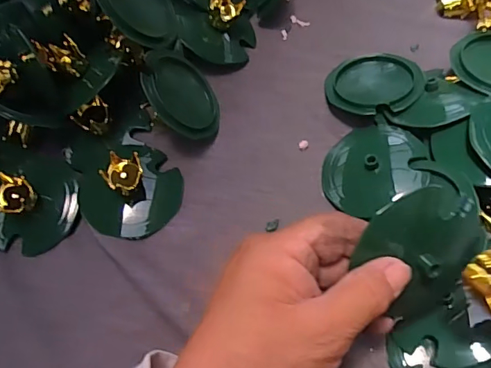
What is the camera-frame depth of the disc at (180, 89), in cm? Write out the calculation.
Edges: (145, 59), (217, 132)
Actual size across the line of sight ≈ 8.1 cm
Size in the image = √((217 − 145)² + (132 − 59)²) = 103 px
Focal length ≈ 460 px
Depth = focal length × actual size / size in the image = 460 × 8.1 / 103 = 36.2 cm
